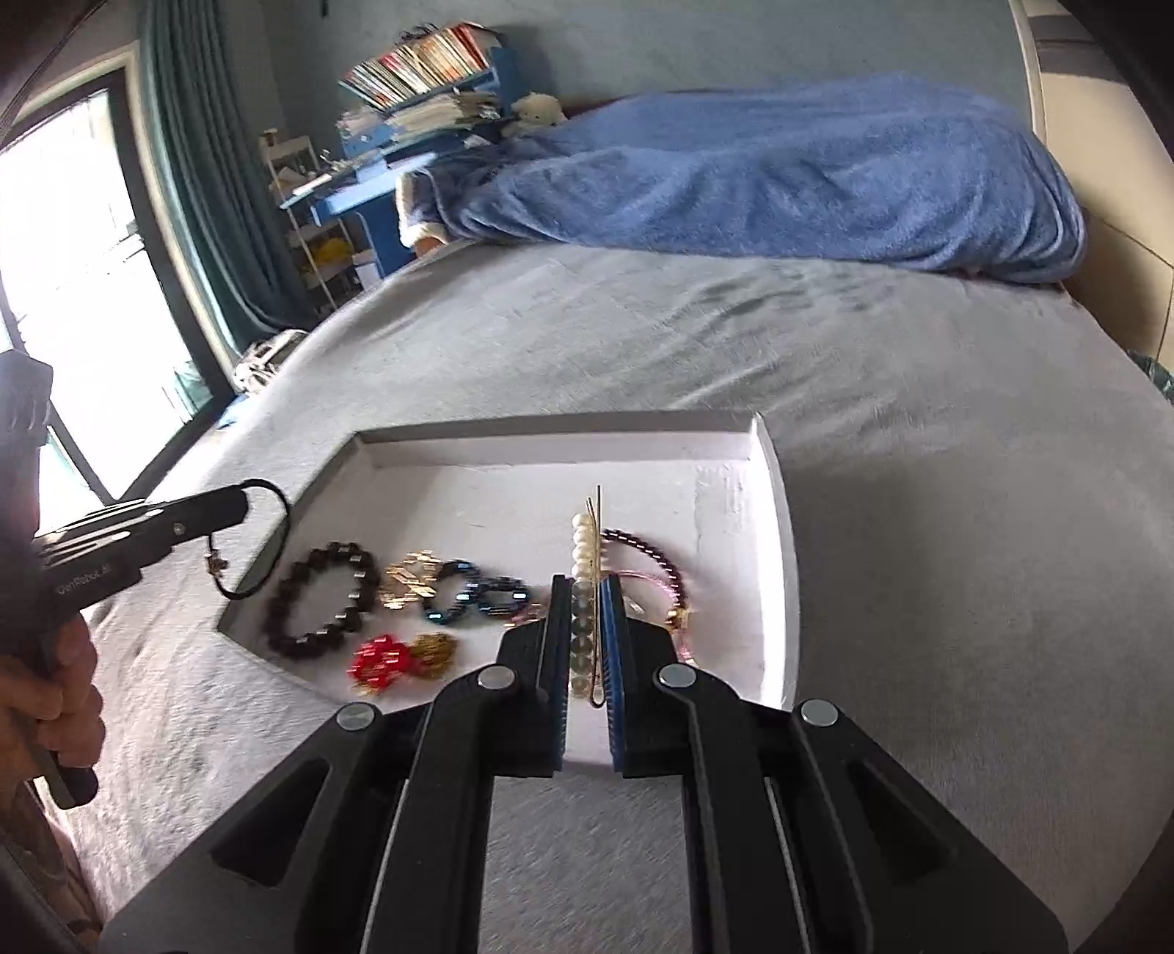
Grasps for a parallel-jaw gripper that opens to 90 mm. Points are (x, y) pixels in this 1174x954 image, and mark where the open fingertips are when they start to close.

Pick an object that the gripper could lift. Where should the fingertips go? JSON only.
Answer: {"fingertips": [[395, 625], [406, 703]]}

